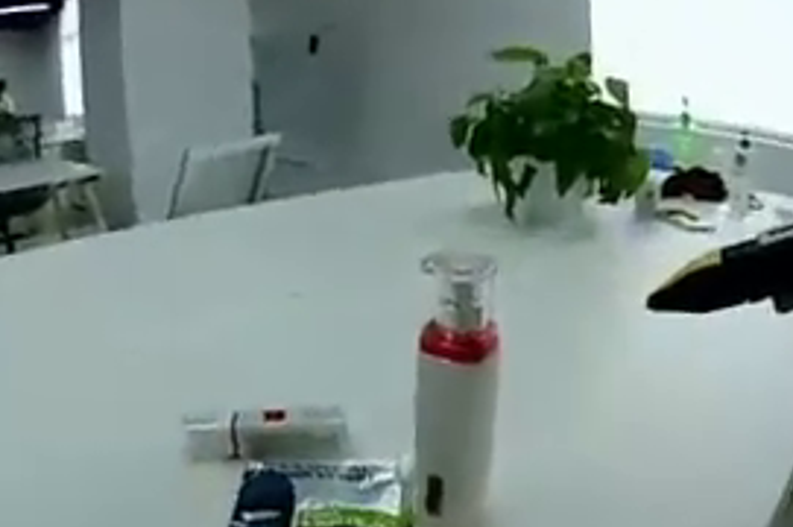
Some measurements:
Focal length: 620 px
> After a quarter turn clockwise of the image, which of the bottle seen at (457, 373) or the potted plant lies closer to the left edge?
the bottle
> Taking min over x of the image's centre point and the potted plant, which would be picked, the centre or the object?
the centre
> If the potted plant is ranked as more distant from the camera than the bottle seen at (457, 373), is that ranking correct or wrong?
correct
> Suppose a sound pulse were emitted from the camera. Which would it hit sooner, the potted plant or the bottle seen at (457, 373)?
the bottle
